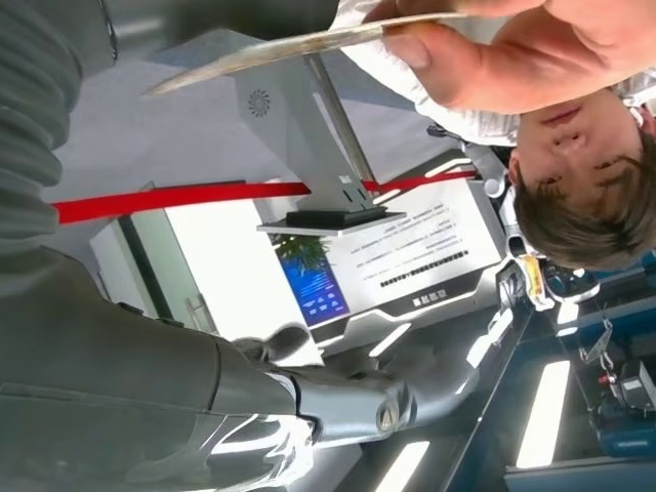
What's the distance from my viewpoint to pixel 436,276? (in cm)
571.5 centimeters
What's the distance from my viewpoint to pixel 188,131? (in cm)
257.6 centimeters
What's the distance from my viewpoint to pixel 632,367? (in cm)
180.8 centimeters
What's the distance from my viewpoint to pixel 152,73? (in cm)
198.1 centimeters
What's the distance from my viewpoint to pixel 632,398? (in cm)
174.9 centimeters
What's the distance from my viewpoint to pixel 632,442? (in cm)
170.3 centimeters
